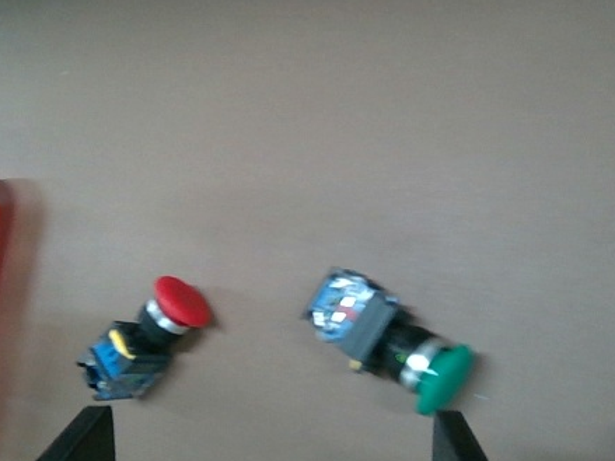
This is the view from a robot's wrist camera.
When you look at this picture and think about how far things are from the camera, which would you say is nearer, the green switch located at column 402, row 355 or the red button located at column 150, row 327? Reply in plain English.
The green switch, I think.
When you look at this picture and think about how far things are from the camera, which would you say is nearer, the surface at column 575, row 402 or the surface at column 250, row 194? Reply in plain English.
The surface at column 575, row 402, I think.
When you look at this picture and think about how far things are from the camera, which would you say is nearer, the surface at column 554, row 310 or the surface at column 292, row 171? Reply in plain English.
The surface at column 554, row 310, I think.
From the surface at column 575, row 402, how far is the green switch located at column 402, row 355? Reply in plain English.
It's about 0.080 m.
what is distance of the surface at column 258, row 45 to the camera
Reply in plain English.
It's 0.369 m away.
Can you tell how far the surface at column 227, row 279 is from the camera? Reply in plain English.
I'd estimate 0.337 m.
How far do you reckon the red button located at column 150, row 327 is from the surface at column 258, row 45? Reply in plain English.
About 0.199 m apart.
